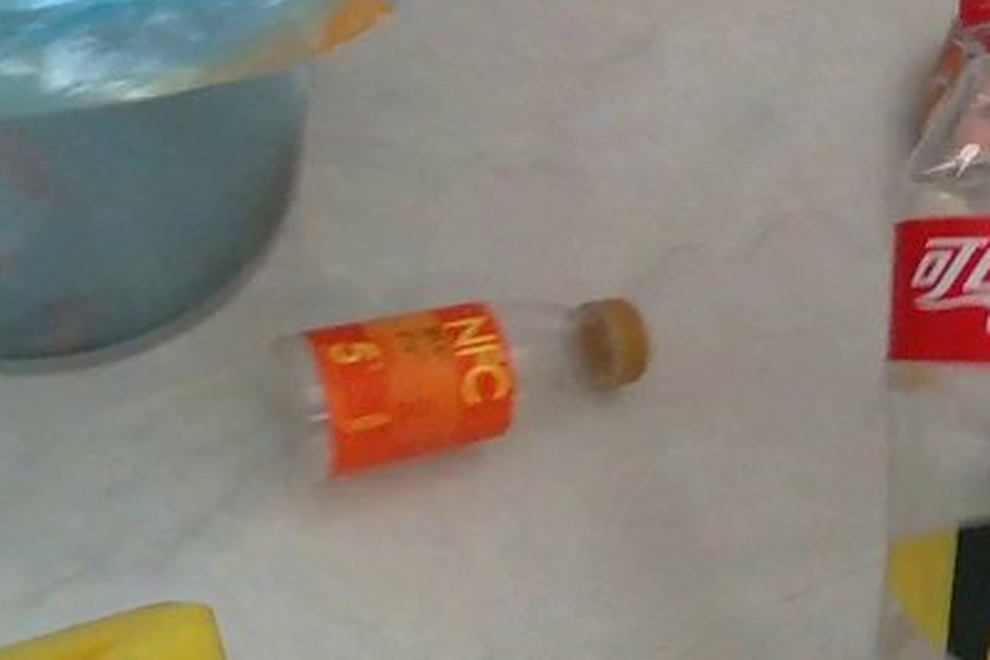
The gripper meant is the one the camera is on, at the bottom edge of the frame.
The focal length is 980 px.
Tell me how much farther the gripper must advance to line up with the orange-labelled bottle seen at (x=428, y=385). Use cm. That'd be 25.0 cm.
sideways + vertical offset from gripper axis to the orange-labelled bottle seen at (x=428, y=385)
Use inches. Move the gripper 2.6 in left and 4.9 in down.
